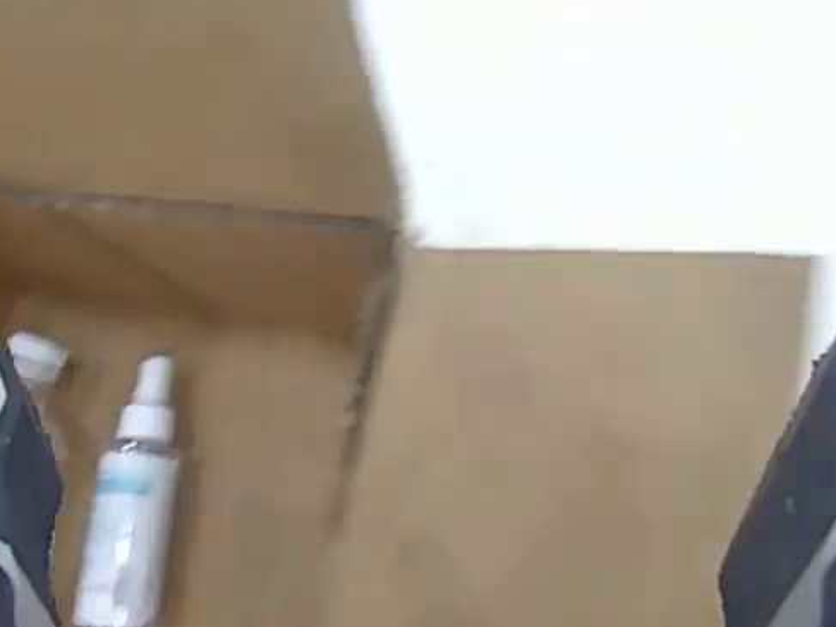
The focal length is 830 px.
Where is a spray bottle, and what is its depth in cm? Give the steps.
Position in the image: (133, 509)
Endpoints: (93, 492), (176, 505)
Size in the image = √((176 - 93)² + (505 - 492)²) = 84 px
Real size ≈ 4.1 cm
Distance from the camera = focal length · real size / size in the image = 830 · 4.1 / 84 = 40.5 cm
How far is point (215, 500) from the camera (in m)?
0.42
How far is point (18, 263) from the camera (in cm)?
41.5
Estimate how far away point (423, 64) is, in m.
0.46
